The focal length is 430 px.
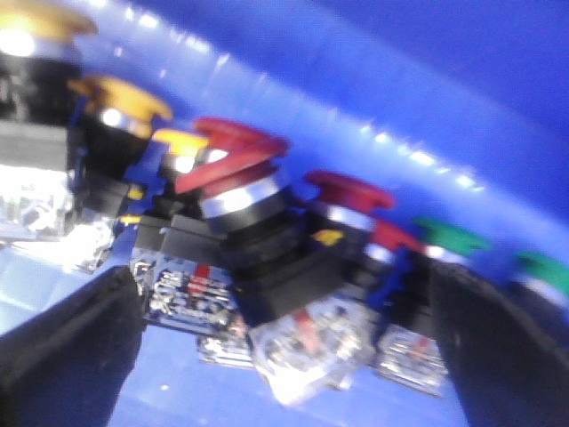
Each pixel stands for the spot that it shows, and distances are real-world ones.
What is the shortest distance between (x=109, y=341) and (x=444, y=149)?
0.202m

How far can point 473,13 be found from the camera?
0.184 m

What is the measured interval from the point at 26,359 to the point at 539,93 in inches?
9.28

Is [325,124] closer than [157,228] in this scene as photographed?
No

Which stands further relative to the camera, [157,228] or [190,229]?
[157,228]

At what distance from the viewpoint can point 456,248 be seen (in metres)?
0.202

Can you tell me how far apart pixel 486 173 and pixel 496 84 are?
4.8 centimetres

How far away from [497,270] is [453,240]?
55 millimetres

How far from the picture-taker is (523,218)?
24.4 cm

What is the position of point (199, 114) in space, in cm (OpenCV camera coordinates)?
(-4.2, -3.9, 21.2)

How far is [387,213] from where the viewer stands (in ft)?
0.753

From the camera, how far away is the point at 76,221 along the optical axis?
161 millimetres

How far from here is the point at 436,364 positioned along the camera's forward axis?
200 millimetres

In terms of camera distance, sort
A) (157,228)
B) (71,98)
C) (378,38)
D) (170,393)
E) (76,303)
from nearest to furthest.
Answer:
(76,303) → (71,98) → (157,228) → (170,393) → (378,38)

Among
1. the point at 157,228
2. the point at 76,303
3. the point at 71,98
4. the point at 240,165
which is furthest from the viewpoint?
the point at 157,228

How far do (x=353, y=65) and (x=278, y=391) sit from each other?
0.543 ft

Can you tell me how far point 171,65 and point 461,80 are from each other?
0.150 metres

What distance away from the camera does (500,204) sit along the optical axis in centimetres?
24.2

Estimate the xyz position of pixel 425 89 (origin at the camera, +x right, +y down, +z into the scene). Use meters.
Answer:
(0.076, -0.056, 0.237)

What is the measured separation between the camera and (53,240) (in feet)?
0.488

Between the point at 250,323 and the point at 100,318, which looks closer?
the point at 100,318

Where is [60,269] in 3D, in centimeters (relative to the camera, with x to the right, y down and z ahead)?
(-10.1, 3.4, 19.8)

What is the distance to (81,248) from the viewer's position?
6.85 inches
